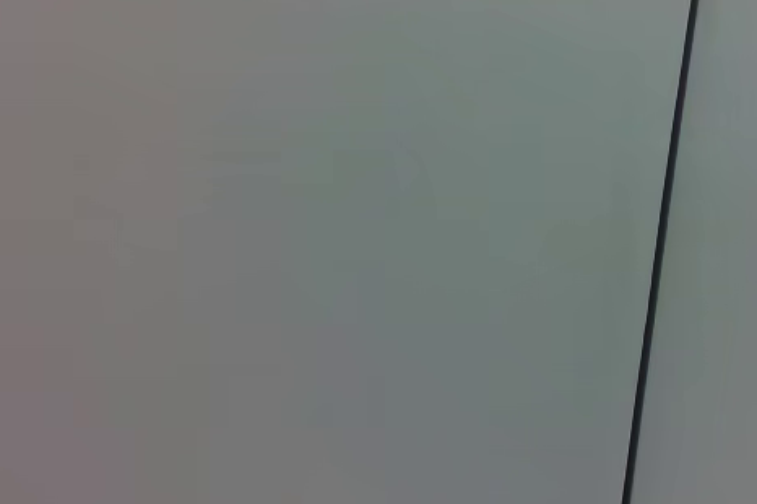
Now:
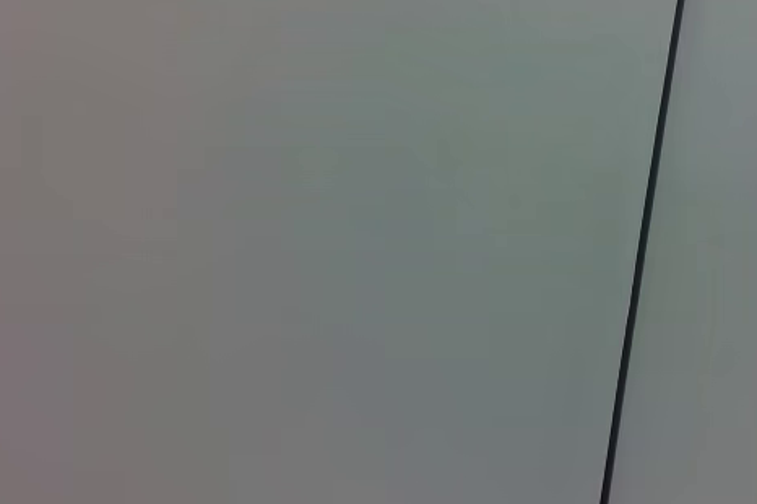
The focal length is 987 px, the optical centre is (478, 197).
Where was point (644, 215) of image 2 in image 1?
[660, 215]
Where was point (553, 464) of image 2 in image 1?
[572, 469]
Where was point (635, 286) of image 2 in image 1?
[653, 288]
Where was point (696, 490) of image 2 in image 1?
[718, 494]
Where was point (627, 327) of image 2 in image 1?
[645, 329]
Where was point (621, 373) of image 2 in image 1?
[639, 376]
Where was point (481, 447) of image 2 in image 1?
[499, 453]
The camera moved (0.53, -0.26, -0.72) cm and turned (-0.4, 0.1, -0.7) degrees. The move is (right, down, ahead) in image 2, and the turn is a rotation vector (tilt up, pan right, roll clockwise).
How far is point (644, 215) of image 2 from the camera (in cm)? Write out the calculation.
In image 1: (660, 215)
Lens distortion: small
With the camera's turn undone = (660, 215) rotated by (0.4, -0.1, 0.7) degrees = (658, 210)
Shift in x = 658 - 644 = 14 px
Pixels from centre = 658 - 478 = 180 px
Depth = (focal length · move right - pixels from centre · move ahead) / shift = (987 · 0.53 - 180 · (-0.72)) / 14 = (523.11 - (-129.6)) / 14 = 652.71 / 14 = 46.6 cm
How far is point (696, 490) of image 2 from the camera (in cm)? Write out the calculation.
In image 1: (718, 494)
Lens distortion: small
With the camera's turn undone = (718, 494) rotated by (0.4, -0.1, 0.7) degrees = (712, 489)
Shift in x = 712 - 696 = 16 px
Pixels from centre = 712 - 478 = 234 px
Depth = (focal length · move right - pixels from centre · move ahead) / shift = (987 · 0.53 - 234 · (-0.72)) / 16 = (523.11 - (-168.48)) / 16 = 691.59 / 16 = 43.2 cm
